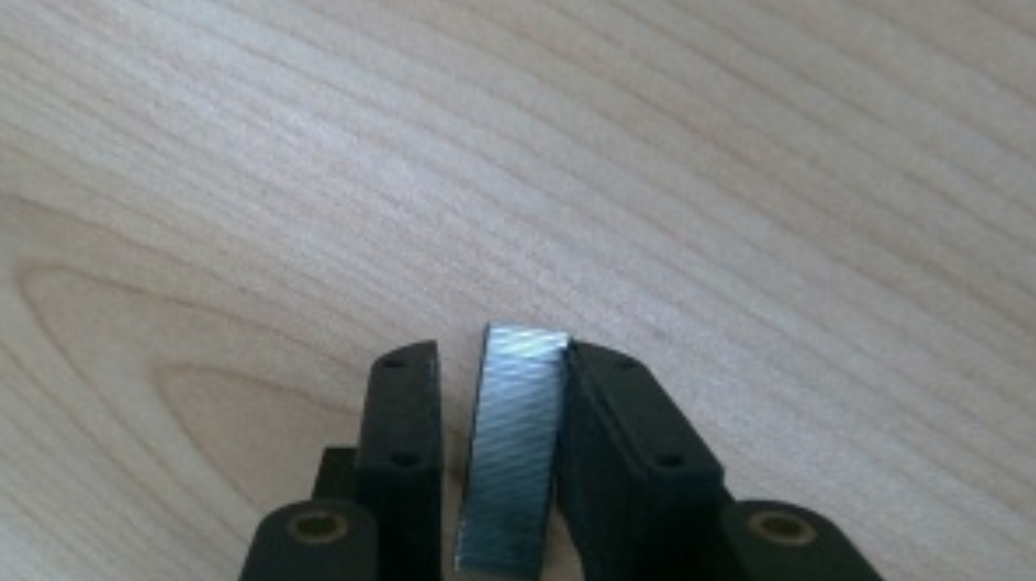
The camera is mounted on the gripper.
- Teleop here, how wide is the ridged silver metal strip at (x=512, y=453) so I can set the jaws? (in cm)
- Looks like 1.0 centimetres.
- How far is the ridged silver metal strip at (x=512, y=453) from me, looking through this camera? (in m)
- I'd say 0.095 metres.
